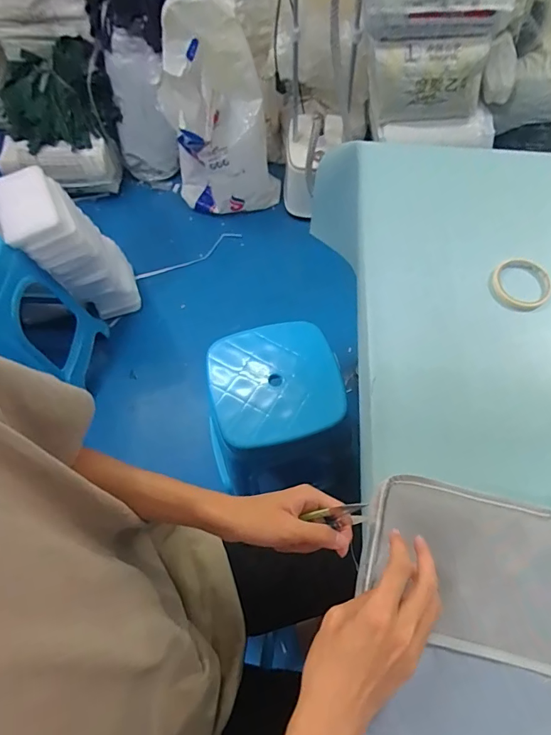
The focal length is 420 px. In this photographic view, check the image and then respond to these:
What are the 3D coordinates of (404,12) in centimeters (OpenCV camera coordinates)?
(35.8, -95.6, 116.4)

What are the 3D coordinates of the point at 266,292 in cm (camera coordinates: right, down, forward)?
(-2.2, -25.7, 150.7)

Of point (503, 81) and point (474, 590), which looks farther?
point (503, 81)

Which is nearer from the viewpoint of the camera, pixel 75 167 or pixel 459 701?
pixel 459 701

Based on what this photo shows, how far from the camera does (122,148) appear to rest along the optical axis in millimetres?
1788

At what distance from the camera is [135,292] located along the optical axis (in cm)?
151.4

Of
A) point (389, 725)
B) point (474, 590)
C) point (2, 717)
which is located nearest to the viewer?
point (2, 717)

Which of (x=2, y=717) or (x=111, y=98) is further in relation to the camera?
(x=111, y=98)

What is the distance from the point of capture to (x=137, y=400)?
149.9 cm

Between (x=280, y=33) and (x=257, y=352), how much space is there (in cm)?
112.9

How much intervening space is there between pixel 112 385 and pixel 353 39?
1344 mm

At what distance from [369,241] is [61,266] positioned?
2.979 ft

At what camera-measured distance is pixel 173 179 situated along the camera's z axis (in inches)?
73.07

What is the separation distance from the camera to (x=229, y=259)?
1.653 m

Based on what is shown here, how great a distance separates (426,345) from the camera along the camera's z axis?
60.5 centimetres

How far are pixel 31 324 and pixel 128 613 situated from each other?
4.493 feet

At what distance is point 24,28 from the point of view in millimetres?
1715

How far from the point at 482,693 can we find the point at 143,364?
135.7cm

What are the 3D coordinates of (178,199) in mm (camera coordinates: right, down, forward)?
(-389, -688, 1838)

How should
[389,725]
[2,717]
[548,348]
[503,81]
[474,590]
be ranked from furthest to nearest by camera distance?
[503,81] > [548,348] > [474,590] > [389,725] > [2,717]

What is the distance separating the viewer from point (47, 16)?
1.659 metres

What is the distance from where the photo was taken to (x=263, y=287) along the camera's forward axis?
4.940 ft

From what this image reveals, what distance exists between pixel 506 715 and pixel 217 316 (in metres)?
1.360
